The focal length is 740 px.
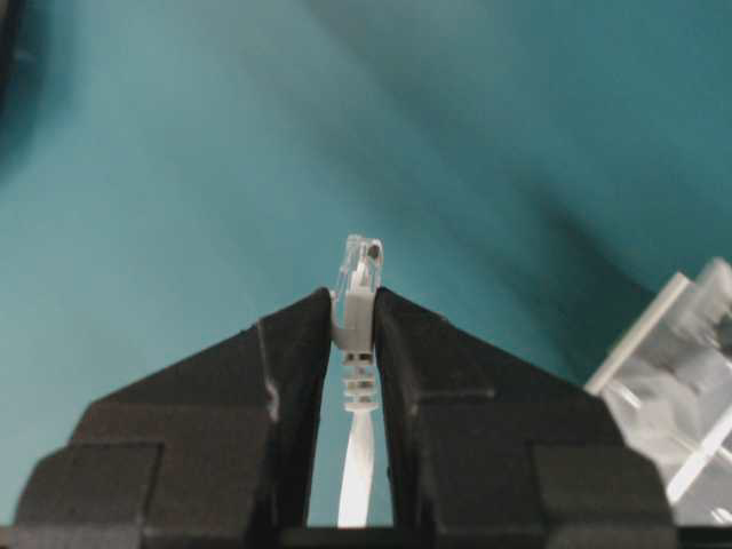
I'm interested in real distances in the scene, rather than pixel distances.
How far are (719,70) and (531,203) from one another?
6.9 centimetres

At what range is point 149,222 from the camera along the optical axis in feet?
0.863

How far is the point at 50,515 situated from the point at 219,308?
0.602ft

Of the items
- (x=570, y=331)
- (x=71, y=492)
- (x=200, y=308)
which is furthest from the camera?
(x=200, y=308)

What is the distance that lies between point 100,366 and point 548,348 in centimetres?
14.9

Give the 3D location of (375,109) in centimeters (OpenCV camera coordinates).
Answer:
(0.5, -5.9, 25.1)

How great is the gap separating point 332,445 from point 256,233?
7.6 cm

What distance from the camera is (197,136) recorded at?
10.49 inches

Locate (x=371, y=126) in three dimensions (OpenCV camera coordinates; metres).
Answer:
(0.003, -0.053, 0.250)

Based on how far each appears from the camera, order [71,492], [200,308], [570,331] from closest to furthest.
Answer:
[71,492] → [570,331] → [200,308]

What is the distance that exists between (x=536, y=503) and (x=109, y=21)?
0.275m

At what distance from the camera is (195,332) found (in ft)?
0.815

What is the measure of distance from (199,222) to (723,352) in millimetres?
168

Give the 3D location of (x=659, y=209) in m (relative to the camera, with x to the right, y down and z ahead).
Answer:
(0.088, -0.022, 0.220)

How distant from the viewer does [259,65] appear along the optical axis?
267mm

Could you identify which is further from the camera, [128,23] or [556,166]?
[128,23]

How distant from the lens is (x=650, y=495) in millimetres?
70

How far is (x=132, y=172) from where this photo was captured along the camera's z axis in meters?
0.269

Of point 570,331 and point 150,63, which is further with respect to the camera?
point 150,63

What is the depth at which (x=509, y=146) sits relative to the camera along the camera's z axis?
0.774 ft

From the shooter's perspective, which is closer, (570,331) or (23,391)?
(570,331)

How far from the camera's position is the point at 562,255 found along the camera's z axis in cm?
22.4

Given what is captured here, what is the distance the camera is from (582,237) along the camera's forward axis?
0.733ft
